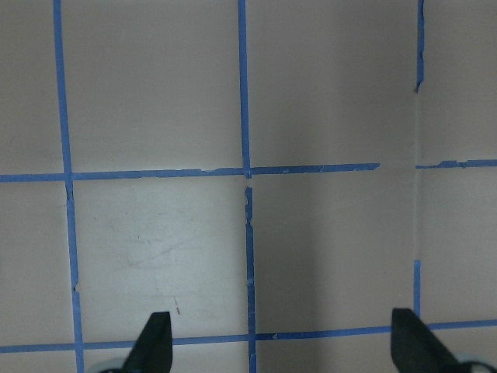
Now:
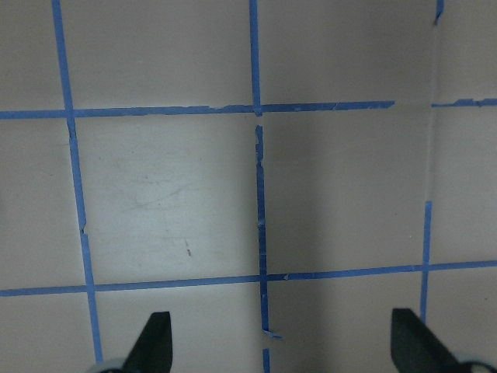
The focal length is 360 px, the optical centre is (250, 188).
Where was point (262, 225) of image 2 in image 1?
[251, 284]
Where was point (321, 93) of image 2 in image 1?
[308, 157]
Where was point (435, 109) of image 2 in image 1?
[419, 171]
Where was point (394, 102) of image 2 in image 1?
[379, 164]
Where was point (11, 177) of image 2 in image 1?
[8, 236]
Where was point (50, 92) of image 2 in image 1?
[50, 156]
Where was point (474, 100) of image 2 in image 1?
[458, 162]
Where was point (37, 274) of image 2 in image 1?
[28, 332]
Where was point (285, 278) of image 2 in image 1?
[274, 338]
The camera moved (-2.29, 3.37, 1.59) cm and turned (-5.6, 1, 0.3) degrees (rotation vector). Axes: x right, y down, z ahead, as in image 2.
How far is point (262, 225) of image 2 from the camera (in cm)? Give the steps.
Same point in image 1: (251, 284)
Lens distortion: small
With the camera's turn undone = (251, 284) rotated by (5.6, -1, -0.3) degrees = (245, 247)
Shift in y = 247 − 225 = 22 px
Pixels from centre = 247 − 188 = 59 px
Depth = (focal length × move down − pixels from centre × move ahead) / shift = (360 × 3.37 − 59 × 1.59) / 22 = (1213.2 − 93.81) / 22 = 1119.39 / 22 = 50.9 cm
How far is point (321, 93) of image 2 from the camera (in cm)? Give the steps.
Same point in image 1: (308, 157)
Lens distortion: small
With the camera's turn undone = (308, 157) rotated by (5.6, -1, -0.3) degrees = (302, 121)
Shift in y = 121 − 93 = 28 px
Pixels from centre = 121 − 188 = -67 px
Depth = (focal length × move down − pixels from centre × move ahead) / shift = (360 × 3.37 − (-67) × 1.59) / 28 = (1213.2 − (-106.53)) / 28 = 1319.73 / 28 = 47.1 cm
